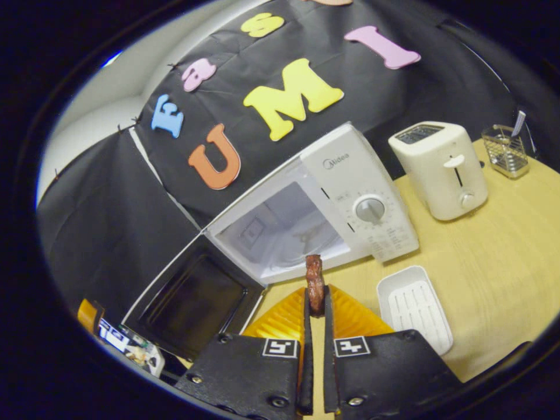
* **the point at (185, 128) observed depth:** 77 cm
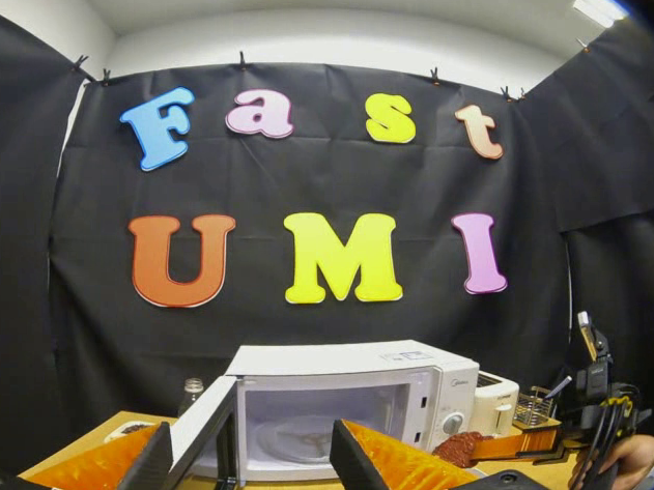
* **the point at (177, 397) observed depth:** 74 cm
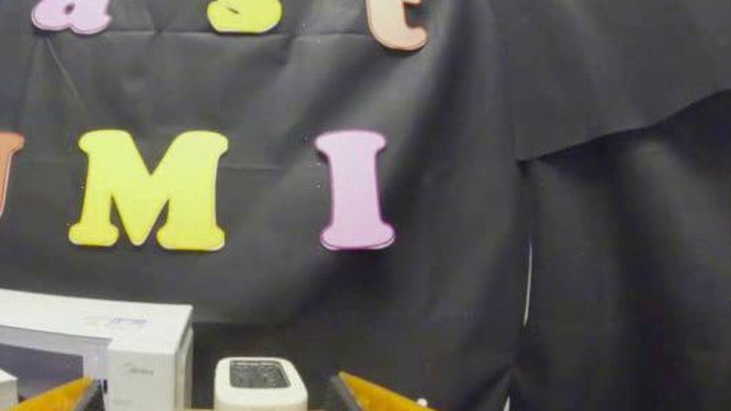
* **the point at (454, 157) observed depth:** 105 cm
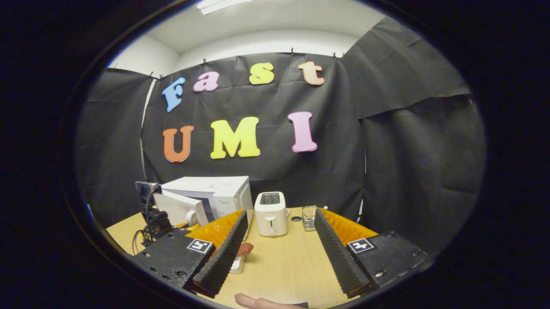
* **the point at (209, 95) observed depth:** 89 cm
